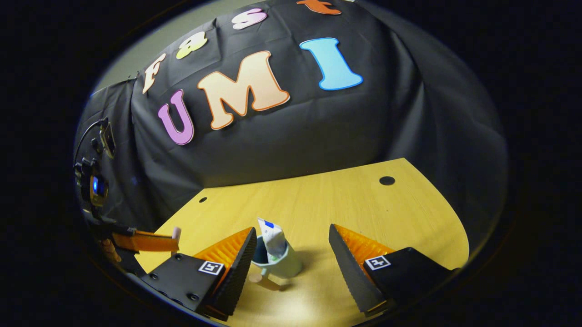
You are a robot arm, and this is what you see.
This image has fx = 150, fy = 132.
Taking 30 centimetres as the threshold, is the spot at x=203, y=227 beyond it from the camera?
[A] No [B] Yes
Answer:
B
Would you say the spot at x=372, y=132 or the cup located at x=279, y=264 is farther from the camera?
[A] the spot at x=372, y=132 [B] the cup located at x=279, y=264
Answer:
A
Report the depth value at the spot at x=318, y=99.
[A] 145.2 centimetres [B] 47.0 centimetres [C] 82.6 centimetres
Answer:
B
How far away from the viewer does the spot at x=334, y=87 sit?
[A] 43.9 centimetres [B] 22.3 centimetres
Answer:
A
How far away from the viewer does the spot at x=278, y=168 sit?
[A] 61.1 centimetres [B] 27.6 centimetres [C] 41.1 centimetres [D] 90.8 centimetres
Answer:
A
